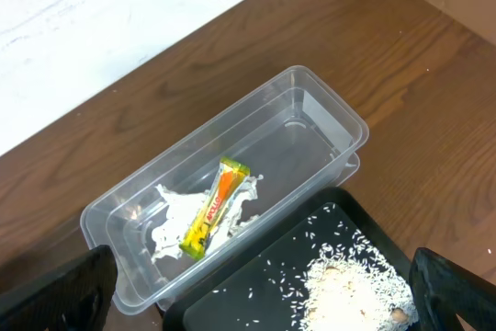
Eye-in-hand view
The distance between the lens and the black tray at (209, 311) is 37 cm.
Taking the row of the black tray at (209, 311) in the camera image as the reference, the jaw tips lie above it.
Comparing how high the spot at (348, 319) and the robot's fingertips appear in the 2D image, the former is lower.
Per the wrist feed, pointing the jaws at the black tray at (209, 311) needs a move down.
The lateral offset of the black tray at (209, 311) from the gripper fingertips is 6 cm left.
